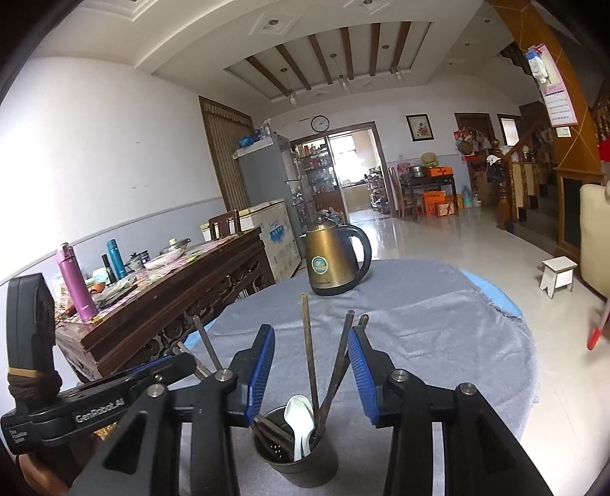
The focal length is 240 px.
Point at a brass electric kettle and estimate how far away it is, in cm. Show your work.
Pixel: (335, 263)
Edge pixels: (335, 224), (342, 293)
Size in the image = √((342 - 335)² + (293 - 224)²) = 69 px
Physical size ≈ 20.3 cm
Distance = focal length × physical size / size in the image = 240 × 20.3 / 69 = 70.6 cm
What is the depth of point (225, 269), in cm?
87.7
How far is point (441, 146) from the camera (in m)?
3.762
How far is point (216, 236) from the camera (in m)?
1.760
